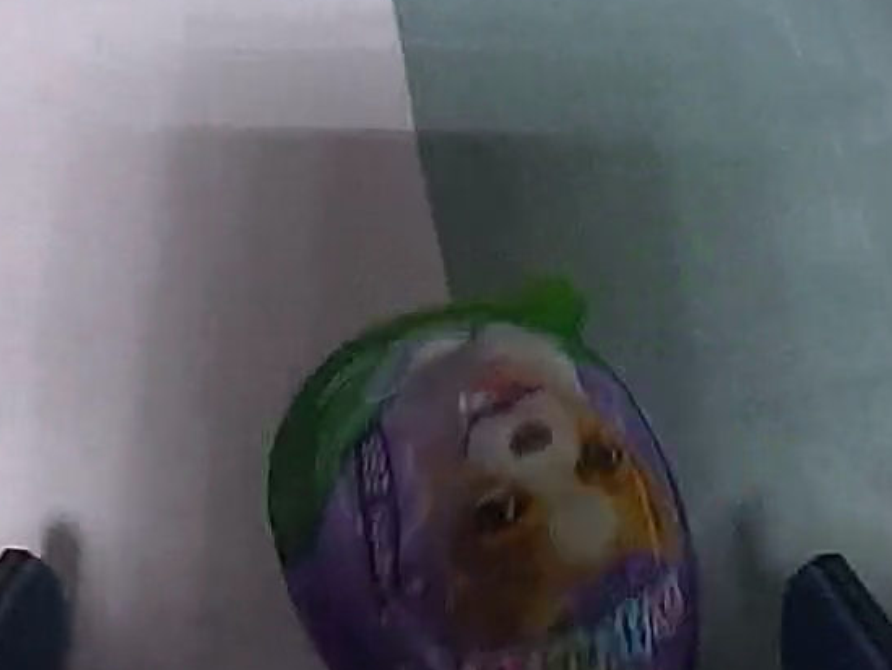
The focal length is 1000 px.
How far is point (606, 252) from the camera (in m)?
0.15
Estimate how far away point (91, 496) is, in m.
0.12
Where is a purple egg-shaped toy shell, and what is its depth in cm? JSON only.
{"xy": [491, 566], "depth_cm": 10.5}
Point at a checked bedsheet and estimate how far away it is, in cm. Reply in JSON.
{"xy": [56, 59], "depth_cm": 14.9}
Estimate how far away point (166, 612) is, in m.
0.12
